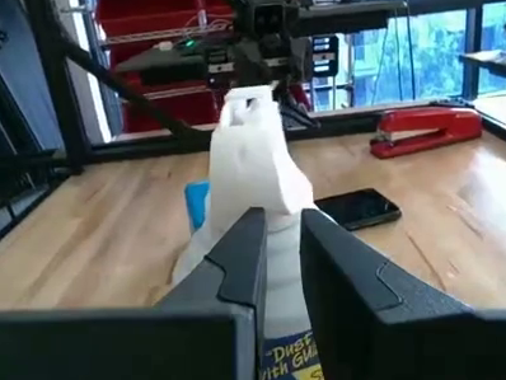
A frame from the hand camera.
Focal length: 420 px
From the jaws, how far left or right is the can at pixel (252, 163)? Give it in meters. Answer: Just about 0.011 meters to the left.
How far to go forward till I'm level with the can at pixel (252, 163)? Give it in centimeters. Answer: Approx. 1.3 centimeters.
